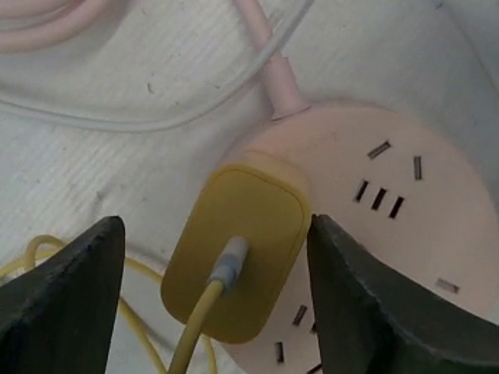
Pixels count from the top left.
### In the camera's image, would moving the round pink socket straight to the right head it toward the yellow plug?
no

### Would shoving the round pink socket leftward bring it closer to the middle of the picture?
yes

